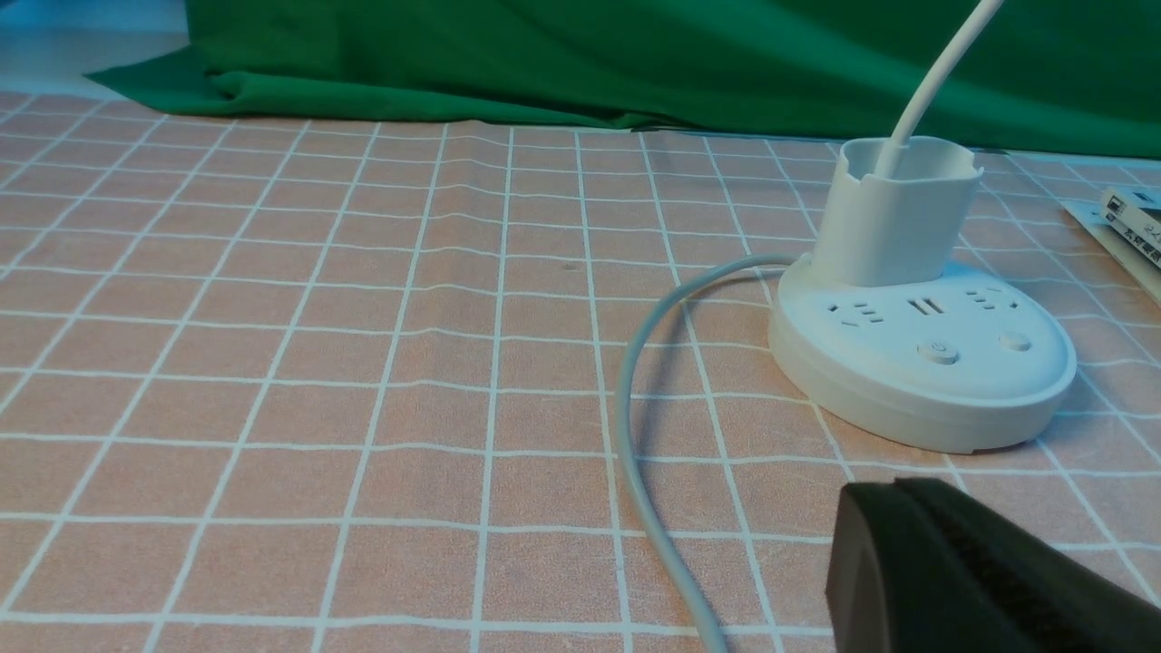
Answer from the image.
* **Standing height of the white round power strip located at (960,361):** 0.033 m
